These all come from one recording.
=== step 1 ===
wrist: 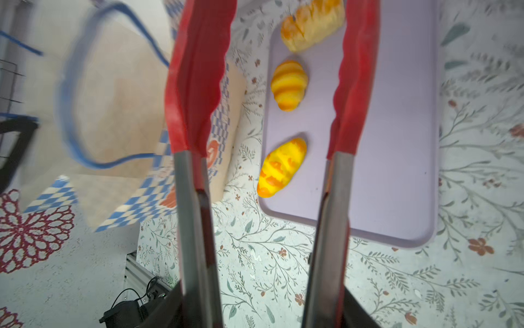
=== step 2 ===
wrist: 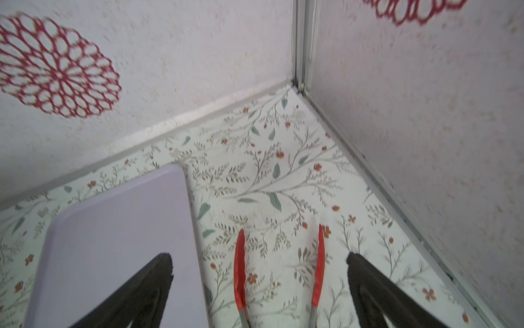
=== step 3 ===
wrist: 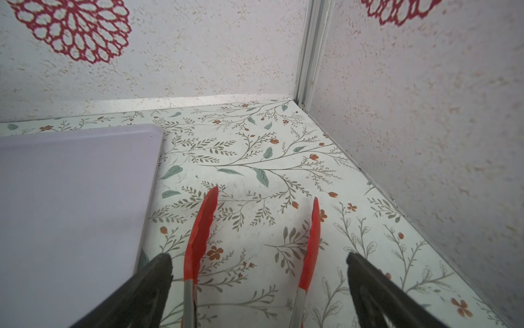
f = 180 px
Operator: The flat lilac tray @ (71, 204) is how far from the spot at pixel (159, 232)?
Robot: 11.4 cm.
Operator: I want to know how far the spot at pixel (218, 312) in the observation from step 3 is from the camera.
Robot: 15.2 cm.
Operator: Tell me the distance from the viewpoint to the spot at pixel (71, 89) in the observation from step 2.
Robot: 34.1 cm.
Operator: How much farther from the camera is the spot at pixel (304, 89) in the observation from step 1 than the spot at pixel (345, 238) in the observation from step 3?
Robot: 13.3 cm.
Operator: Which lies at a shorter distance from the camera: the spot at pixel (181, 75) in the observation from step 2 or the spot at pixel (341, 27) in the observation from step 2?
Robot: The spot at pixel (341, 27) in the observation from step 2.
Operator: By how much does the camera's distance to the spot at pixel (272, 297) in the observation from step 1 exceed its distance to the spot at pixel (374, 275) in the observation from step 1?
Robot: 8.7 cm.
